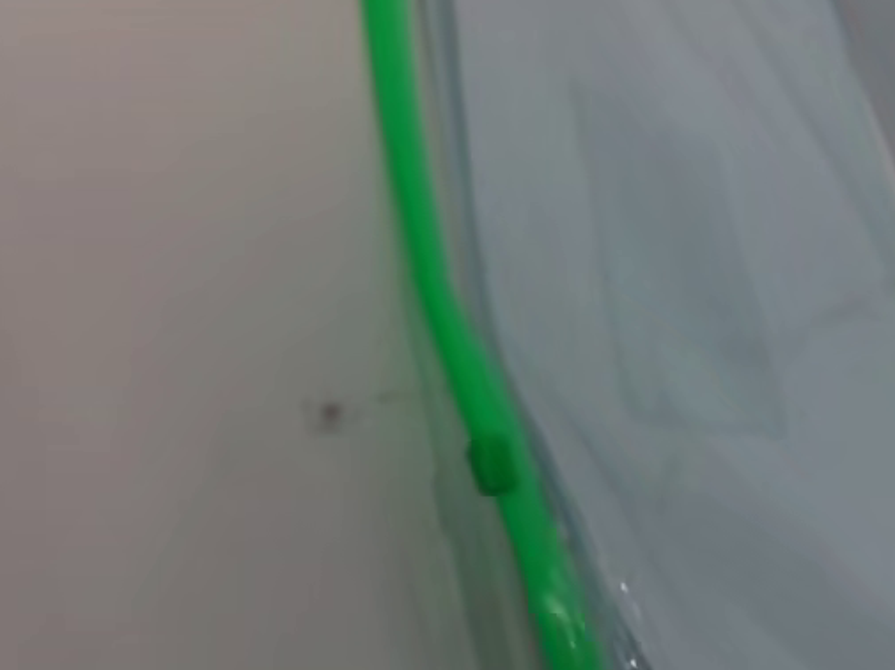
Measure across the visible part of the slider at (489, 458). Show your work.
True size ≈ 1.3 cm
Edges: (483, 436), (499, 494)
Size in pixels = √((499 − 483)² + (494 − 436)²) = 60 px
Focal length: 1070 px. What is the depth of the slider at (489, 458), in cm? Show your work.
Distance from the camera = focal length × true size / size in pixels = 1070 × 1.3 / 60 = 23.2 cm
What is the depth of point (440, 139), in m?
0.249
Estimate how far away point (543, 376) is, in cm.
24.4
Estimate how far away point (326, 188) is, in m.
0.222
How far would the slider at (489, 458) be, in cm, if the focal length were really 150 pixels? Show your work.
Distance from the camera = focal length × true size / size in pixels = 150 × 1.3 / 60 = 3.2 cm
